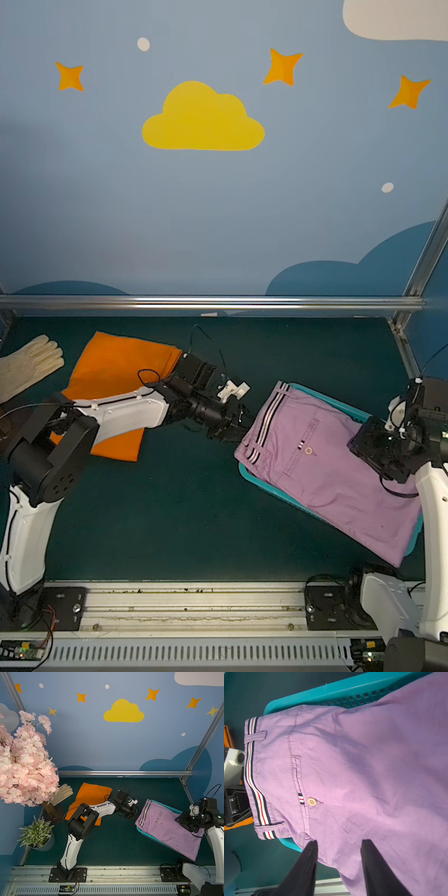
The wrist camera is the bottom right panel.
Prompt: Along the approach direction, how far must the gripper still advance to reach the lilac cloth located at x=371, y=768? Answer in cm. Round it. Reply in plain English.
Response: About 8cm along the axis.

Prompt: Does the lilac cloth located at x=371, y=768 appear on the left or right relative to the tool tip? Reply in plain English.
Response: Going by the photo, right.

